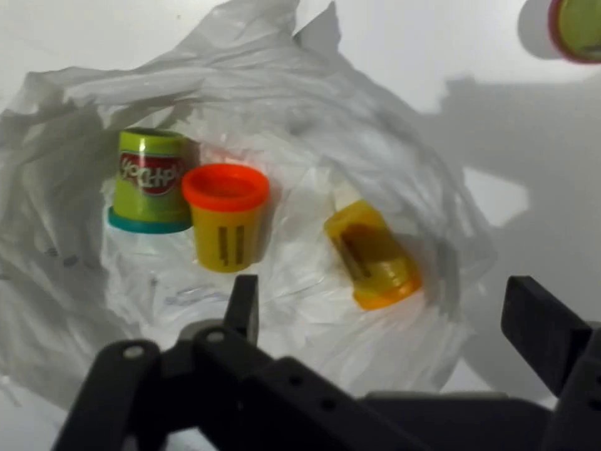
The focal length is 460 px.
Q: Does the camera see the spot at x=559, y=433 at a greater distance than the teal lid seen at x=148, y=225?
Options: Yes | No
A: No
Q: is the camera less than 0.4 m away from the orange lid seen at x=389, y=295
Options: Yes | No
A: Yes
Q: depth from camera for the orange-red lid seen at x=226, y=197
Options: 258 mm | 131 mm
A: 258 mm
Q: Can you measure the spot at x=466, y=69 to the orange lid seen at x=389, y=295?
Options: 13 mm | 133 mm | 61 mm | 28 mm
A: 133 mm
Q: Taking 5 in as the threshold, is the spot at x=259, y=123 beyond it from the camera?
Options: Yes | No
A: Yes
